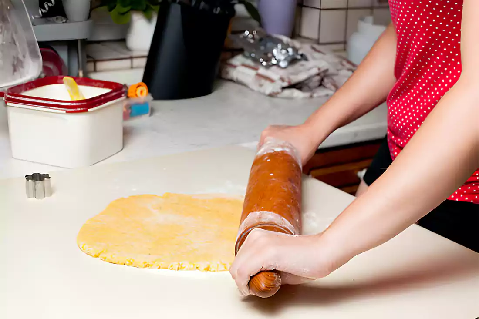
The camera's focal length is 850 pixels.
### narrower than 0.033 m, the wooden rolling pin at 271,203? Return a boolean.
False

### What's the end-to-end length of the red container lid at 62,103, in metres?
0.190 m or so.

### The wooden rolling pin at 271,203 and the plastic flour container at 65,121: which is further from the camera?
The plastic flour container is further away.

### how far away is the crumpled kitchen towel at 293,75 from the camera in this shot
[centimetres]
It's roughly 181.2 cm from the lens.

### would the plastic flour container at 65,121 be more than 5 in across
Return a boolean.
True

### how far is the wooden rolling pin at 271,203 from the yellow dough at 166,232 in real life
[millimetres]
That's roughly 156 mm.

